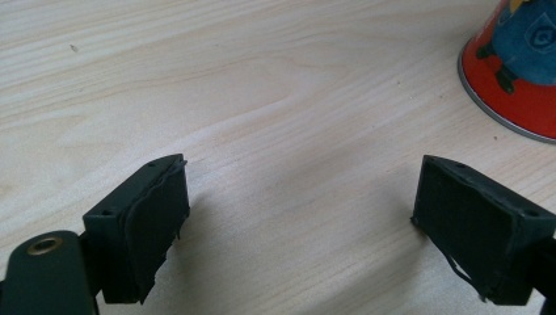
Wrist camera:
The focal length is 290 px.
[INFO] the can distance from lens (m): 0.10
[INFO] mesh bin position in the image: no mesh bin in view
